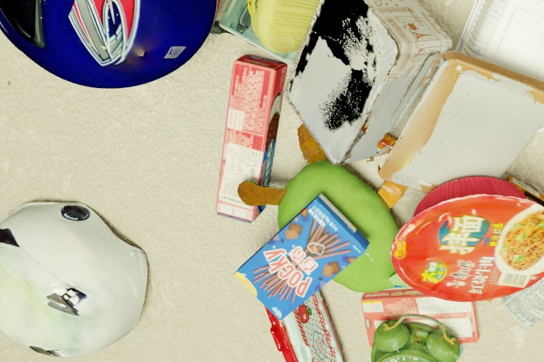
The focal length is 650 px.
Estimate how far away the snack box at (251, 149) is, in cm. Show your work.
Opposite edges: (260, 57), (237, 219)
Actual size ≈ 21.0 cm
Size in the image = √((260 - 237)² + (219 - 57)²) = 164 px
Distance from the camera = focal length × actual size / size in the image = 650 × 21.0 / 164 = 83.2 cm
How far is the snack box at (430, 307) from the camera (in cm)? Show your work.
Opposite edges: (363, 318), (476, 315)
Actual size ≈ 15.4 cm
Size in the image = √((476 - 363)² + (318 - 315)²) = 113 px
Distance from the camera = focal length × actual size / size in the image = 650 × 15.4 / 113 = 88.6 cm
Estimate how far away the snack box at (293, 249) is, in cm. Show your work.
Opposite edges: (259, 300), (347, 219)
Actual size ≈ 14.6 cm
Size in the image = √((347 - 259)² + (300 - 219)²) = 120 px
Distance from the camera = focal length × actual size / size in the image = 650 × 14.6 / 120 = 79.1 cm
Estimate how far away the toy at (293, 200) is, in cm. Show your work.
Opposite edges: (238, 186), (406, 286)
Actual size ≈ 24.7 cm
Size in the image = √((406 - 238)² + (286 - 186)²) = 196 px
Distance from the camera = focal length × actual size / size in the image = 650 × 24.7 / 196 = 81.9 cm
